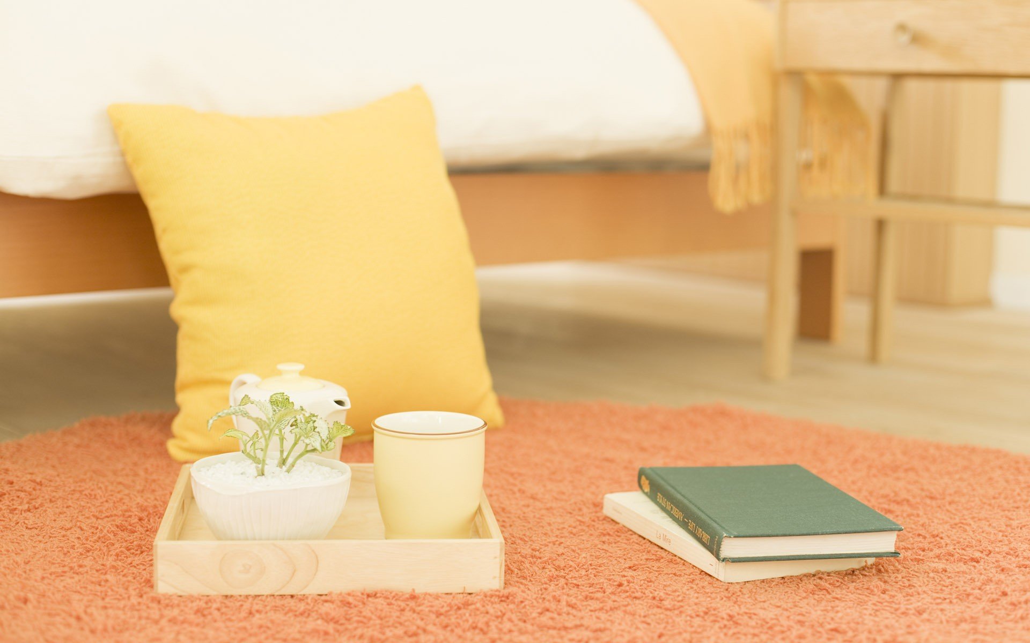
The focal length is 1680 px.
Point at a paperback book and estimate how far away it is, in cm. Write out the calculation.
Pixel: (701, 556)
Endpoints: (605, 511), (873, 561)
Span in pixels = sqrt((873 - 605)^2 + (561 - 511)^2) = 273 px
Physical span: about 22.8 cm
Depth = focal length * physical span / span in pixels = 1680 * 22.8 / 273 = 140.3 cm
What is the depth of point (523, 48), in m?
2.04
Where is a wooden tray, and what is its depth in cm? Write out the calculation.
Pixel: (323, 556)
Endpoints: (154, 551), (502, 556)
Span in pixels = sqrt((502 - 154)^2 + (556 - 551)^2) = 348 px
Physical span: about 27.0 cm
Depth = focal length * physical span / span in pixels = 1680 * 27.0 / 348 = 130.3 cm
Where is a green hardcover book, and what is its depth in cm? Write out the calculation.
Pixel: (770, 514)
Endpoints: (640, 487), (895, 536)
Span in pixels = sqrt((895 - 640)^2 + (536 - 487)^2) = 260 px
Physical span: about 21.4 cm
Depth = focal length * physical span / span in pixels = 1680 * 21.4 / 260 = 138.3 cm
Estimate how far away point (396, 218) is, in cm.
173.7
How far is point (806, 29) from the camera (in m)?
2.19
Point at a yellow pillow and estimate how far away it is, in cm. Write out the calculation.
Pixel: (312, 257)
Endpoints: (108, 112), (501, 415)
Span in pixels = sqrt((501 - 108)^2 + (415 - 112)^2) = 496 px
Physical span: about 49.7 cm
Depth = focal length * physical span / span in pixels = 1680 * 49.7 / 496 = 168.3 cm
